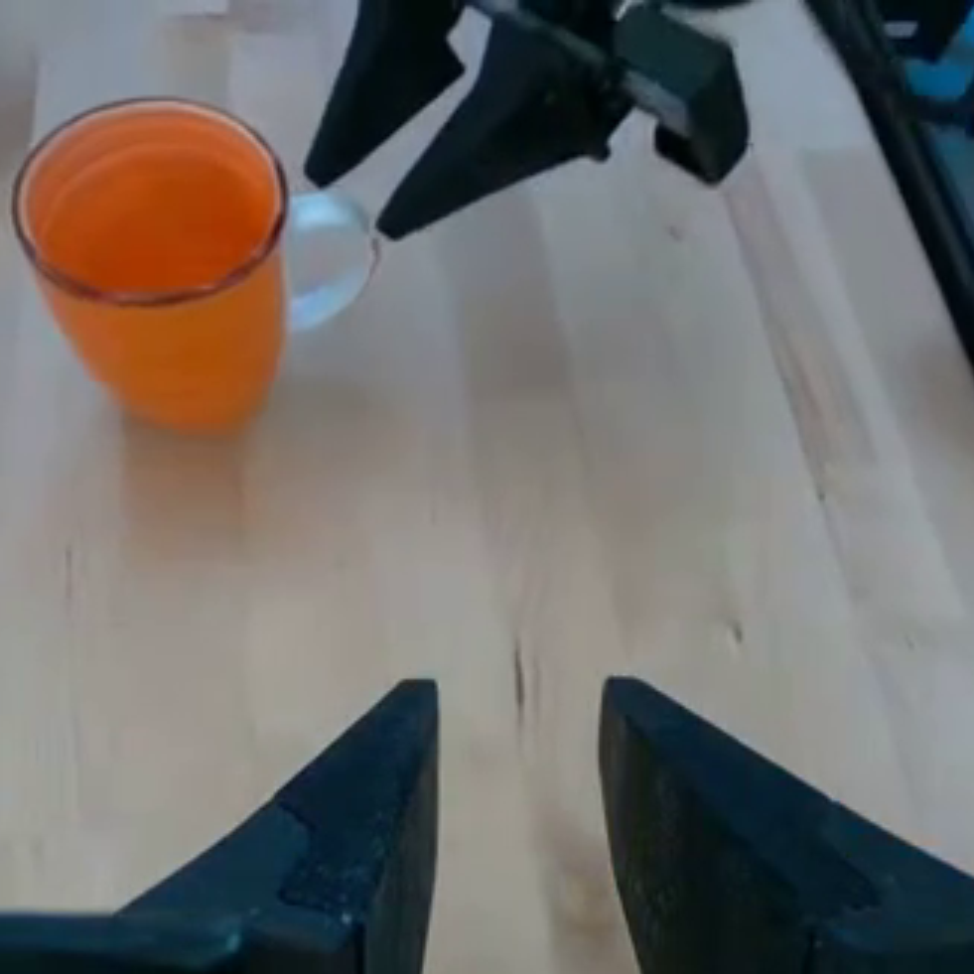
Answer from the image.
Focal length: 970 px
**If the robot's rightward approach in the camera view was meant to end in line with the handle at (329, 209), which error did it make, overshot or stopped short?**
overshot

**If the handle were pushed a little toward the left edge of the frame, would it get farther from the centre?**
yes

